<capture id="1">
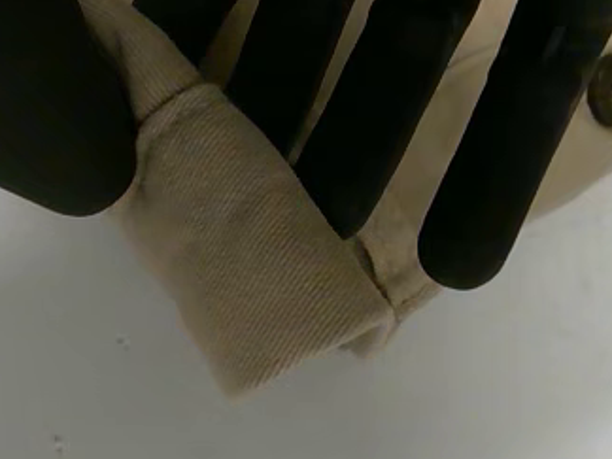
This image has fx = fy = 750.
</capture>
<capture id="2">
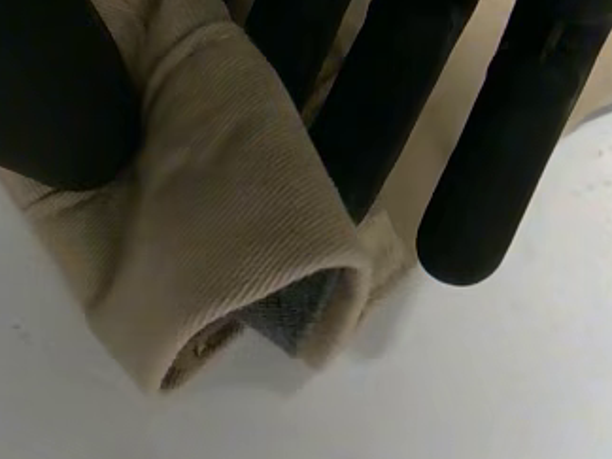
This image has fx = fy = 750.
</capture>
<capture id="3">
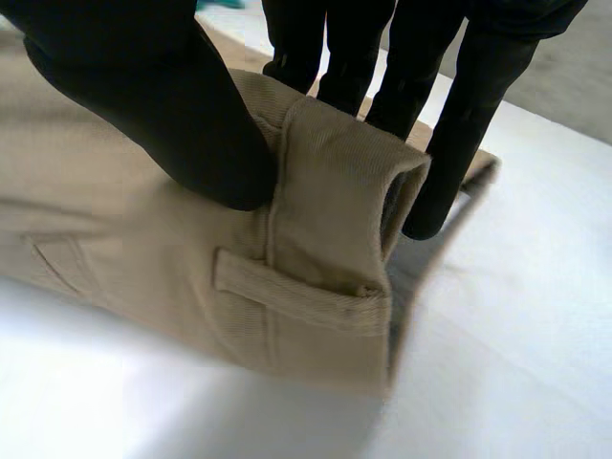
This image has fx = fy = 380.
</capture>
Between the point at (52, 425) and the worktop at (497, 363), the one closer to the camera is the point at (52, 425).
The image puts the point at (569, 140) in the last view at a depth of 52.6 cm.
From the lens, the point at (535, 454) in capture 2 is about 15.3 cm away.
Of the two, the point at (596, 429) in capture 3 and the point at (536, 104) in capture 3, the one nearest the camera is the point at (596, 429) in capture 3.
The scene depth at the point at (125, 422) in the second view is 11.8 cm.
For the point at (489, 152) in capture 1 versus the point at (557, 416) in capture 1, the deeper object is the point at (557, 416) in capture 1.
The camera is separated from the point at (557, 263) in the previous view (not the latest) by 17.9 cm.
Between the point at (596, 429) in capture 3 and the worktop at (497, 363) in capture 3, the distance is 4.9 cm.
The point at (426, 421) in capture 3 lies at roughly 16.4 cm from the camera.
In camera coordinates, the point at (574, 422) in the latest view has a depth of 17.7 cm.
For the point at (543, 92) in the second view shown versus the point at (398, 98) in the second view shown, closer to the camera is the point at (543, 92) in the second view shown.
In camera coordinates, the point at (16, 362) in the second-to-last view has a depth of 11.4 cm.
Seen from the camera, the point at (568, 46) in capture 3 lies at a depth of 55.2 cm.
